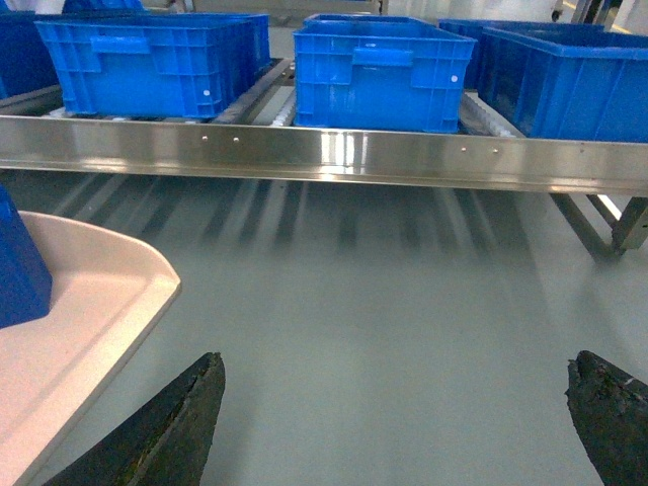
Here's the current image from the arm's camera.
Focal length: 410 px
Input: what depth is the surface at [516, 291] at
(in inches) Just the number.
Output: 36.2
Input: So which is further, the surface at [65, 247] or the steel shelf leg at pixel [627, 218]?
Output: steel shelf leg at pixel [627, 218]
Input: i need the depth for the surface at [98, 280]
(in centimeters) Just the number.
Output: 28.6
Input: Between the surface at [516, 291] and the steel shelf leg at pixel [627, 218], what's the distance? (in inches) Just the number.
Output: 12.6
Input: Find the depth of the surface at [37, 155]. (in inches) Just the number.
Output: 30.7
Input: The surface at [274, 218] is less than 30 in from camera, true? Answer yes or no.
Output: no
